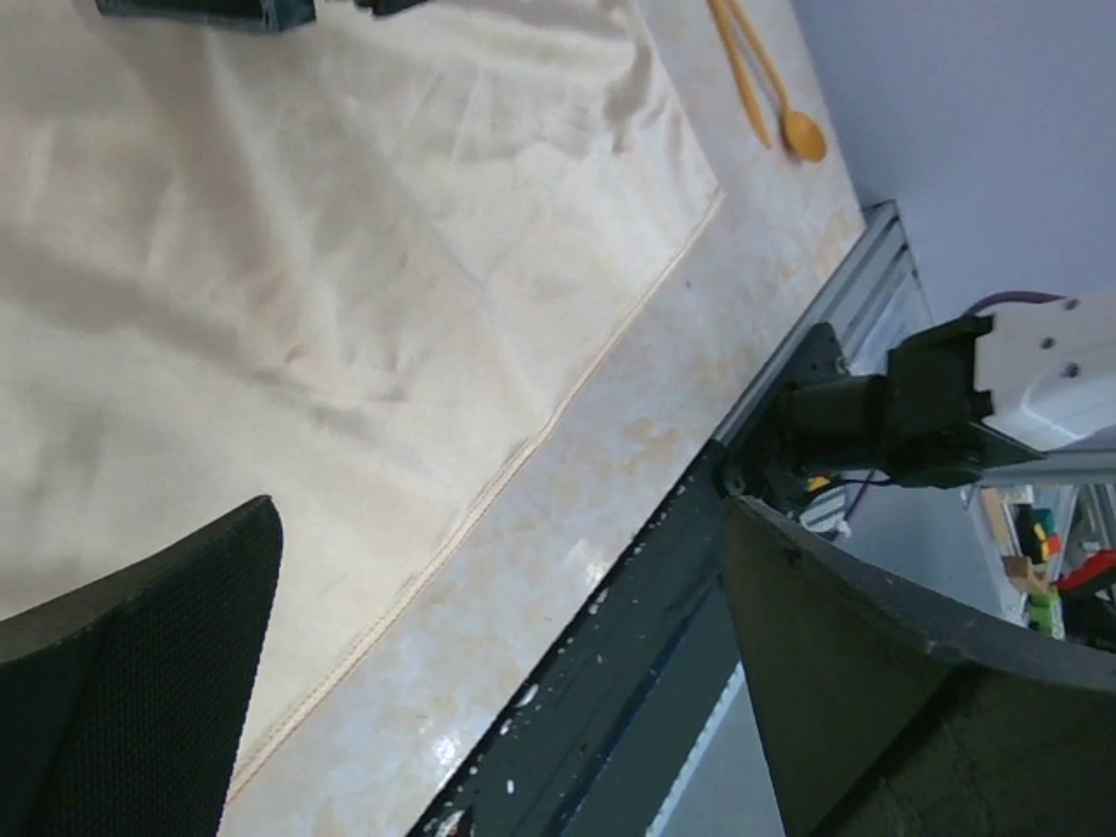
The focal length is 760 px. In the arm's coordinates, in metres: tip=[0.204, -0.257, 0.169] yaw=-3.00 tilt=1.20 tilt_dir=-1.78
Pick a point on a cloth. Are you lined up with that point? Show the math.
Cloth: pixel (182, 269)
Where the gripper would land, going straight down: (216, 537)
Offset right in the image ~ -0.021 m
Offset up in the image ~ 0.092 m
Image right, in the arm's axes = (cos(yaw), sin(yaw)) = (cos(-3.00), sin(-3.00)) = (-0.990, -0.141)
Image up, in the arm's axes = (-sin(yaw), cos(yaw)) = (0.141, -0.990)
Move = offset right * image right + offset up * image up = -0.021 * (-0.990, -0.141) + 0.092 * (0.141, -0.990) = (0.034, -0.088) m
Target = tip + move = (0.204, -0.257) + (0.034, -0.088) = (0.238, -0.345) m
Distance to move = sqrt(0.034**2 + (-0.088)**2) = 0.094 m
Lined up (within 0.02 m)? 0.094 >= 0.02, so no
